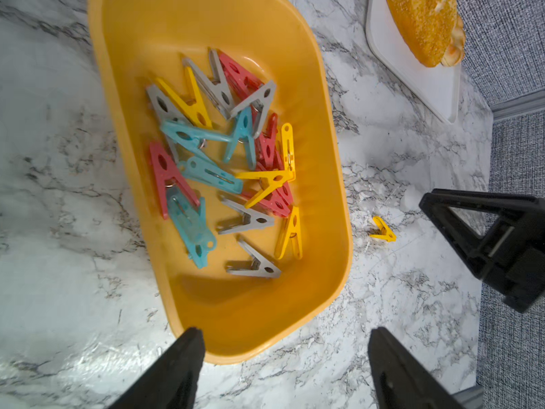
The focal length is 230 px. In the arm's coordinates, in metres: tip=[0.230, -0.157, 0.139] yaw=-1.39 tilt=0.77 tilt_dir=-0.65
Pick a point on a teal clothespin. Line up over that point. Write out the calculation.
Teal clothespin: pixel (190, 220)
Where the gripper would land: (197, 273)
Error right in the picture ≈ -0.009 m
Error up in the picture ≈ 0.043 m
Picture right, in the arm's axes = (cos(yaw), sin(yaw)) = (cos(-1.39), sin(-1.39)) = (0.180, -0.984)
Picture up, in the arm's axes = (-sin(yaw), cos(yaw)) = (0.984, 0.180)
Move = error right * picture right + error up * picture up = -0.009 * (0.180, -0.984) + 0.043 * (0.984, 0.180) = (0.041, 0.017) m
Target = tip + move = (0.230, -0.157) + (0.041, 0.017) = (0.271, -0.140) m
Distance to move = sqrt(0.041^2 + 0.017^2) = 0.044 m
Lined up to begin with (within 0.02 m)? 0.044 >= 0.02, so no
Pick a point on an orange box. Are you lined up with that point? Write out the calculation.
Orange box: pixel (246, 311)
Where the gripper would land: (197, 273)
Error right in the picture ≈ 0.038 m
Error up in the picture ≈ -0.033 m
Picture right, in the arm's axes = (cos(yaw), sin(yaw)) = (cos(-1.39), sin(-1.39)) = (0.180, -0.984)
Picture up, in the arm's axes = (-sin(yaw), cos(yaw)) = (0.984, 0.180)
Move = error right * picture right + error up * picture up = 0.038 * (0.180, -0.984) + (-0.033) * (0.984, 0.180) = (-0.026, -0.043) m
Target = tip + move = (0.230, -0.157) + (-0.026, -0.043) = (0.204, -0.200) m
Distance to move = sqrt((-0.026)^2 + (-0.043)^2) = 0.050 m
Lined up (within 0.02 m)? 0.050 >= 0.02, so no
